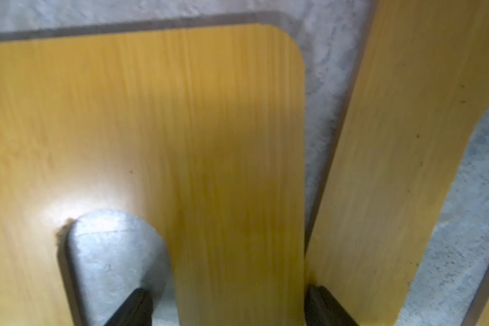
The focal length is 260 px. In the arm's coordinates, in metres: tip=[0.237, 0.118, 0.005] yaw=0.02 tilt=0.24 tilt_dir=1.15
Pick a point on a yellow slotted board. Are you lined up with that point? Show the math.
Yellow slotted board: pixel (89, 127)
Going straight down, the gripper lands at: (226, 300)
Error right in the picture ≈ -0.042 m
Error up in the picture ≈ 0.060 m
Picture right, in the arm's axes = (cos(yaw), sin(yaw)) = (cos(0.02), sin(0.02)) = (1.000, 0.020)
Picture up, in the arm's axes = (-sin(yaw), cos(yaw)) = (-0.020, 1.000)
Move = error right × picture right + error up × picture up = -0.042 × (1.000, 0.020) + 0.060 × (-0.020, 1.000) = (-0.043, 0.059) m
Target = tip + move = (0.237, 0.118) + (-0.043, 0.059) = (0.194, 0.177) m
Distance to move = √((-0.043)² + 0.059²) = 0.073 m
Lined up (within 0.02 m)? 0.073 ≥ 0.02, so no
